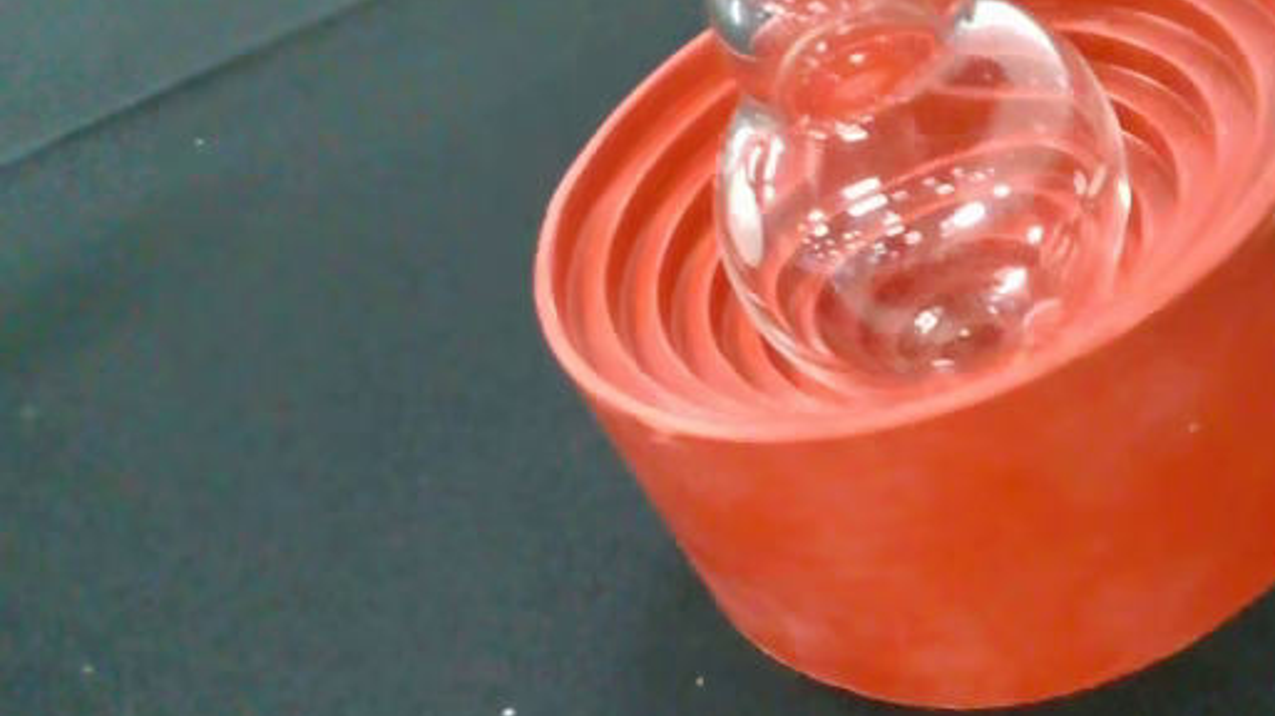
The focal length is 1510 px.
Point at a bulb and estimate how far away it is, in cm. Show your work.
Position in the image: (925, 200)
Edge pixels: (721, 245), (1084, 64)
Span in pixels = sqrt((1084 - 721)^2 + (245 - 64)^2) = 406 px
Real span ≈ 4.8 cm
Distance = focal length * real span / span in pixels = 1510 * 4.8 / 406 = 17.9 cm
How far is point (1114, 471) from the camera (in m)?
0.158
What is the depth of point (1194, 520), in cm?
16.8
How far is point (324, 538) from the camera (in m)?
0.250
